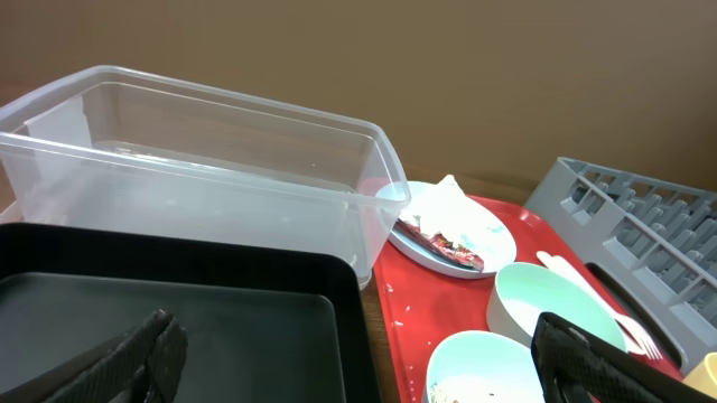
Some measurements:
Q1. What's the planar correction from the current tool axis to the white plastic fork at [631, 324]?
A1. It's 292mm right and 215mm down in the gripper's frame.

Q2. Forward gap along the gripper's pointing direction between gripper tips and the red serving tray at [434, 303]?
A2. Around 207mm forward.

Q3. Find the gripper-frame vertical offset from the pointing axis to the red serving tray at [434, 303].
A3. For the arm to point straight at the red serving tray at [434, 303], its up/down shift in gripper coordinates is 175mm down.

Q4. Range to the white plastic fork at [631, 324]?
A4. I'd estimate 385mm.

